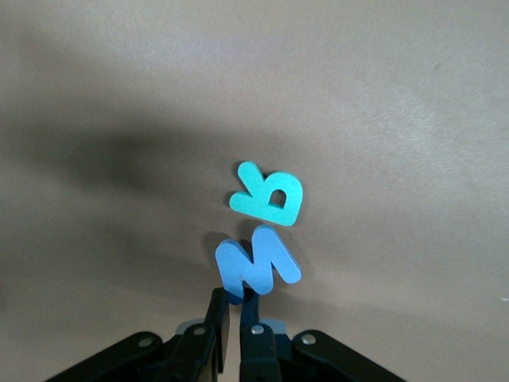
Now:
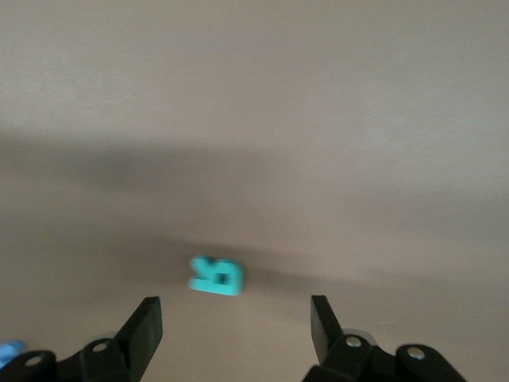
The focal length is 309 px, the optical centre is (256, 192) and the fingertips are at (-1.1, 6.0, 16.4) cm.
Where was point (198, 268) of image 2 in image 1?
[247, 180]
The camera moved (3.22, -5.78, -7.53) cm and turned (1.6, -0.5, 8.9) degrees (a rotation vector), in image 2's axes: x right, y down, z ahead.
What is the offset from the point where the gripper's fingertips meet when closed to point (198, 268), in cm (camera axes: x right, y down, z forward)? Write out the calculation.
Same point in image 1: (247, 180)
Lens distortion: small
With the camera's turn undone = (247, 180) rotated by (-1.6, 0.5, -8.9) degrees = (249, 190)
Disparity in y = 190 - 268 = -78 px
Pixels from centre = 190 - 192 = -2 px
Depth = (focal length * move down - pixels from centre * move ahead) / disparity = (309 * (-5.78) - (-2) * (-7.53)) / (-78) = (-1786.02 - 15.06) / (-78) = -1801.08 / (-78) = 23.1 cm
Right of the camera = (x - centre x) * depth / focal length = (198 - 256) * 23.1 / 309 = -4.3 cm
Down from the camera = (y - centre y) * depth / focal length = (268 - 192) * 23.1 / 309 = 5.7 cm
From the fingertips = (right, down, depth) - fingertips = (-4.3, 5.7, 23.1) - (-1.1, 6.0, 16.4) = (-3.2, -0.3, 6.7) cm
Would the fingertips close on that exact spot? no
